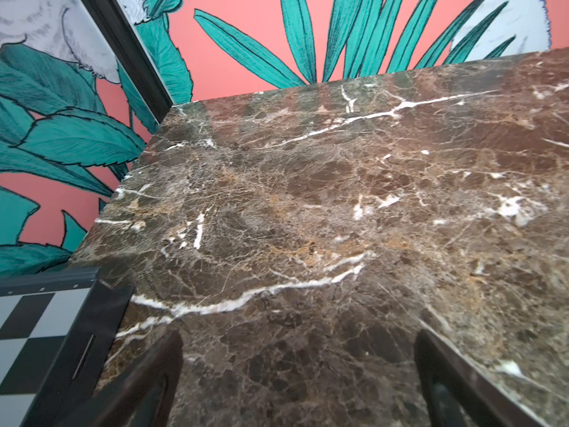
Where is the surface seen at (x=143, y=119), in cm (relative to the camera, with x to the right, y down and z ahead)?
(-24.1, -15.1, 41.8)

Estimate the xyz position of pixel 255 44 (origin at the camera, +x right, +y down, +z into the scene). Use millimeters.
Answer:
(-44, -241, 361)

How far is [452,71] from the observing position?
12.14 inches

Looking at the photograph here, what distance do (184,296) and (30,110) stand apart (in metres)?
0.258

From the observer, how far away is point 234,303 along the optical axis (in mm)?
184

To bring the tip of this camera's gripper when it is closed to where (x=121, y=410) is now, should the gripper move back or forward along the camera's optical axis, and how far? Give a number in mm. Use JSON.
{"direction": "back", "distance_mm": 28}

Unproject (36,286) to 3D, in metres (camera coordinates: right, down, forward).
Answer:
(-0.179, 0.049, 0.183)

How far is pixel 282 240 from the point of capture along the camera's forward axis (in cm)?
20.8

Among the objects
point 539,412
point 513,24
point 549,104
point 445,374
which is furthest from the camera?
point 513,24

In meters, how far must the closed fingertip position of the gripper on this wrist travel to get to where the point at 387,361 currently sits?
0.082

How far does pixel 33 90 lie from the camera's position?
26.5cm

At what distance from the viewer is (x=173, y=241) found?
9.16 inches

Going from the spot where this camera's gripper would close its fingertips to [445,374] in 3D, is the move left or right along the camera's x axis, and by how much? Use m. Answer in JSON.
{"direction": "right", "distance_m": 0.048}

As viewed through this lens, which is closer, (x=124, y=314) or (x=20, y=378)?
(x=20, y=378)

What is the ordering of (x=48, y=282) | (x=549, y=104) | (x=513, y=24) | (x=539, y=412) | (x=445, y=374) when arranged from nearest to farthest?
(x=445, y=374) → (x=539, y=412) → (x=48, y=282) → (x=549, y=104) → (x=513, y=24)

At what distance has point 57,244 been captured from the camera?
0.281 meters

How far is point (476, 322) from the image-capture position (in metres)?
0.143

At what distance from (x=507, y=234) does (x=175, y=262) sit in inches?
10.50

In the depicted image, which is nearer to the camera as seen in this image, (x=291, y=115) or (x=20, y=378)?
(x=20, y=378)

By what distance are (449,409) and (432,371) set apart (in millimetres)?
10

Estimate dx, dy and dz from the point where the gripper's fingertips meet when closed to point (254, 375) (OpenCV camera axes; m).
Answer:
(-0.022, 0.046, 0.058)

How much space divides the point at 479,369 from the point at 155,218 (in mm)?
283

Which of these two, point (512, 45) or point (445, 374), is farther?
point (512, 45)

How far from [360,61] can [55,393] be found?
1.512 ft

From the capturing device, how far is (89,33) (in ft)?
1.083

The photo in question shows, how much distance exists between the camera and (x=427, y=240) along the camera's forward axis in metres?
0.180

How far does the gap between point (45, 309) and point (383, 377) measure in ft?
0.728
